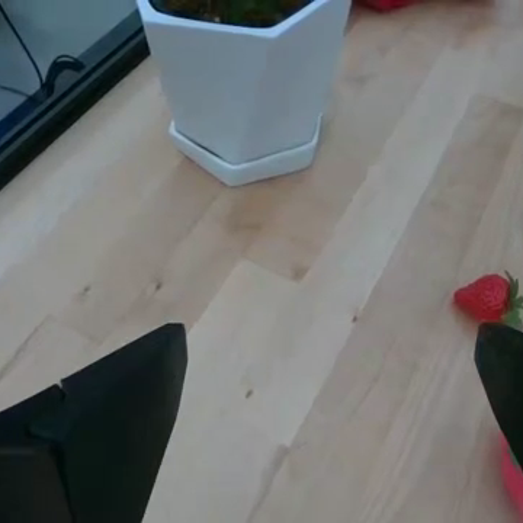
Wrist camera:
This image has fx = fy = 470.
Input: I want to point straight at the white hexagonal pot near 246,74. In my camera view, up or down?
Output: up
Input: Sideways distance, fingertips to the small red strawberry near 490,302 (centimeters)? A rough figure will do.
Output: right 11 centimeters
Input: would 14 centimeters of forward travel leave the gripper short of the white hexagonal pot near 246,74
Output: yes
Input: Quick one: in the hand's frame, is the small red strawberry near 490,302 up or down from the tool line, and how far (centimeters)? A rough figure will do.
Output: down 7 centimeters
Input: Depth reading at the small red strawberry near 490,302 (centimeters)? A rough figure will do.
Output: 30 centimeters
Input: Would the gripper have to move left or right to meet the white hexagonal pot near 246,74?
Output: left
